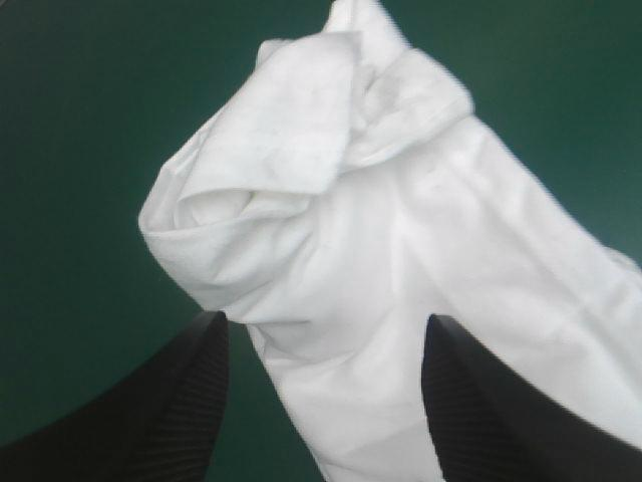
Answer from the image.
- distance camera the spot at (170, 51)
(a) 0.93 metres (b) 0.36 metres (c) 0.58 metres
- b
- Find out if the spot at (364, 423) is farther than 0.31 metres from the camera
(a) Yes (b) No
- b
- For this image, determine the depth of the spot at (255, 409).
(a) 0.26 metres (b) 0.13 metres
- a
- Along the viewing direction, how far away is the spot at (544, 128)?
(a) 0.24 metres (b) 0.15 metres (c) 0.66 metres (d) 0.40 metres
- a
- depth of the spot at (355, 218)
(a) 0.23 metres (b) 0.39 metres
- a
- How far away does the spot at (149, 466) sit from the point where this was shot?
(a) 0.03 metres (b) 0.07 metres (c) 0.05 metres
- b
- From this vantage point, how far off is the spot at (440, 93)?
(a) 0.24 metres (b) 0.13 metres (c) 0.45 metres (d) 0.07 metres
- a
